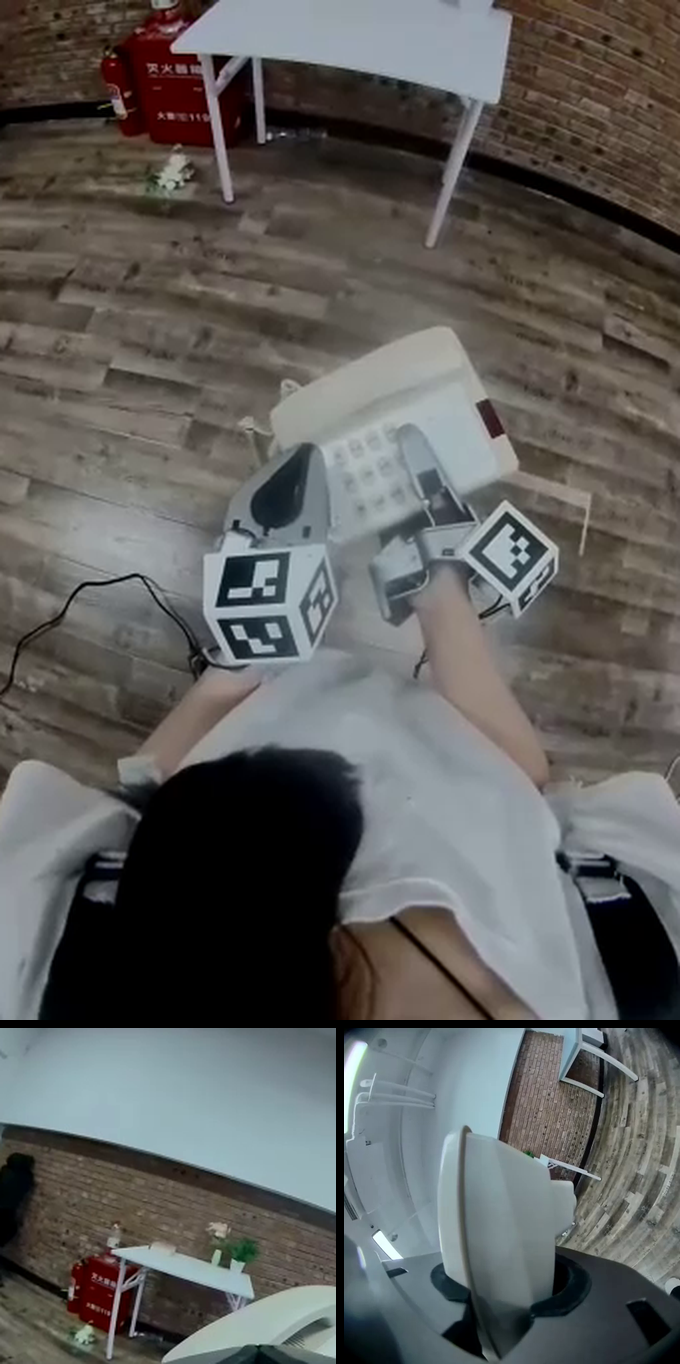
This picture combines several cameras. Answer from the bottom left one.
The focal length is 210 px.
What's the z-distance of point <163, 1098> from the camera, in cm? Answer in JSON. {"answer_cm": 182.0}
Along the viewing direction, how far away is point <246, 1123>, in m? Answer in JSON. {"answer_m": 1.580}
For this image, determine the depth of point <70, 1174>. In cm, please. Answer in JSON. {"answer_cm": 213.0}
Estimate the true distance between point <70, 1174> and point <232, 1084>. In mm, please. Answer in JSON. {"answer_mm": 1601}
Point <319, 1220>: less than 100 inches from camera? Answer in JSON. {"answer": true}
